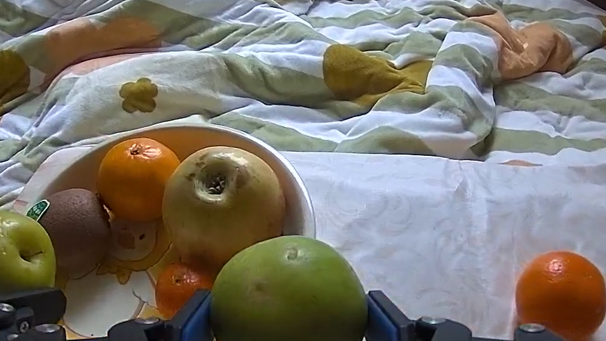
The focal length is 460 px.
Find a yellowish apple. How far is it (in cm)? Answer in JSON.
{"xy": [222, 200], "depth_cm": 23.4}
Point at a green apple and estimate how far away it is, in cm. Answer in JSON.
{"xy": [5, 255], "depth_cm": 17.6}
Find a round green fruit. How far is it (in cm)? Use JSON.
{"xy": [290, 311], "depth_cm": 11.2}
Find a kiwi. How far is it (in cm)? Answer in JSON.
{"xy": [76, 221], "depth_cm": 24.9}
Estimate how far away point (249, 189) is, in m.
0.238
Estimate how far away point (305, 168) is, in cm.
33.2
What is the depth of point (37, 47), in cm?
76.6
